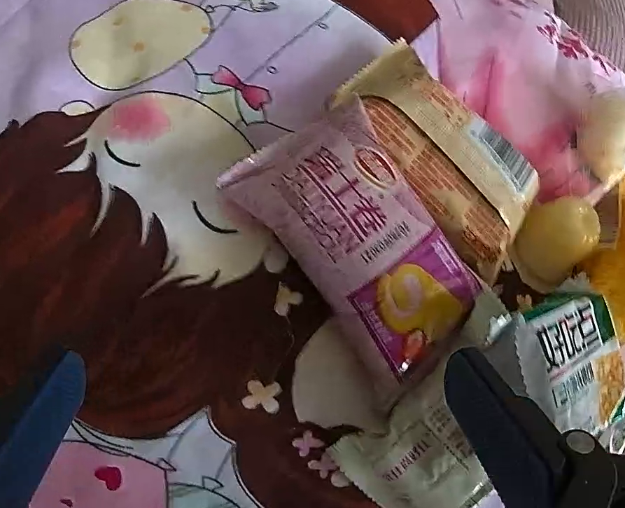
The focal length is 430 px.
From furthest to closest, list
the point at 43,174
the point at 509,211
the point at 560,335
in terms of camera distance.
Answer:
the point at 509,211
the point at 43,174
the point at 560,335

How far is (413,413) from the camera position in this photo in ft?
0.45

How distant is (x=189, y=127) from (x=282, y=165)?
4.9cm

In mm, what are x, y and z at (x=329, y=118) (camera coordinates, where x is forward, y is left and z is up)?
(154, -7, 50)

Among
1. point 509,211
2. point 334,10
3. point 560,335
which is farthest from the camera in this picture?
point 334,10

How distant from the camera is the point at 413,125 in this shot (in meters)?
0.16

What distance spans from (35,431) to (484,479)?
0.469 ft

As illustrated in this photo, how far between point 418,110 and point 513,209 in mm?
57

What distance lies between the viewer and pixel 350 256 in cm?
13.8

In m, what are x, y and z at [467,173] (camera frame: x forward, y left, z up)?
(0.163, -0.063, 0.031)

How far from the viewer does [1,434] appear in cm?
6.2

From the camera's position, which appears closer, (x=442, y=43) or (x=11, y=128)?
(x=11, y=128)

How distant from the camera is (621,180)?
173 millimetres

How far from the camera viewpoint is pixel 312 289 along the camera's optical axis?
0.16 m

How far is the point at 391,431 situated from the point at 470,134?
4.59 inches

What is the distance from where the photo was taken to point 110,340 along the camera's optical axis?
0.14 metres

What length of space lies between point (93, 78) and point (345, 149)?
0.376 feet

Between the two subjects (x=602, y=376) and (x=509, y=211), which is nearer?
(x=602, y=376)

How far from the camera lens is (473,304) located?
14.8 cm

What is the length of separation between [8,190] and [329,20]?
6.71 inches

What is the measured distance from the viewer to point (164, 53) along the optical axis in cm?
16.8

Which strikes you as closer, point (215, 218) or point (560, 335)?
point (560, 335)

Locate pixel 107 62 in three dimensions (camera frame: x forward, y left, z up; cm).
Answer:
(16.1, 9.0, 8.5)
